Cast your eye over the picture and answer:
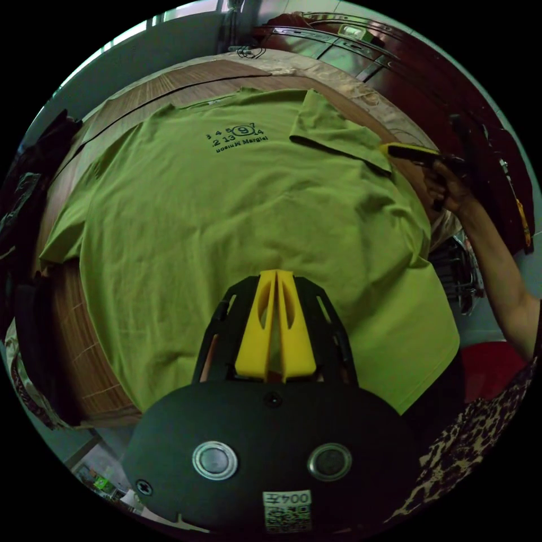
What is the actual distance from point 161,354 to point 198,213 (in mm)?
226

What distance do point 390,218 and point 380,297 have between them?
17.1 centimetres

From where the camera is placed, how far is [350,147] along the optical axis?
0.964 ft

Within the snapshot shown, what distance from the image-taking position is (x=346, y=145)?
0.294 metres

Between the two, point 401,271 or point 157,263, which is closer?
point 157,263

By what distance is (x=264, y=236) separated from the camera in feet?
0.764

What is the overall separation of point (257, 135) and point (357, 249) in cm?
32.2

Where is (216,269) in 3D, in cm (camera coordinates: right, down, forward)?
(-7.9, -1.1, 21.8)

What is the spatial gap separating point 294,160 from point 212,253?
242mm

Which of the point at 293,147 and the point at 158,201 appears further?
the point at 293,147

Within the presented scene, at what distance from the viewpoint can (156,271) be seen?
8.16 inches

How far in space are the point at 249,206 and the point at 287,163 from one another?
0.419 ft

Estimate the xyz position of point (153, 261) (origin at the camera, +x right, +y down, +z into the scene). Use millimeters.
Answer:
(-186, -24, 209)

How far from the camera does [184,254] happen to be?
8.52 inches

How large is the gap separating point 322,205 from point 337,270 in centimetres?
11.5

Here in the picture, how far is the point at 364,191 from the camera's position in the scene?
9.94 inches

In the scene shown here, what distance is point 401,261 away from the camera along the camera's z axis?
26.0cm

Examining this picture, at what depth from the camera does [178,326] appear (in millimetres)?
201

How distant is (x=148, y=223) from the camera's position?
0.702ft

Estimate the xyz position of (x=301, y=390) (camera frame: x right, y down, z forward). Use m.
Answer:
(0.010, 0.042, 0.049)
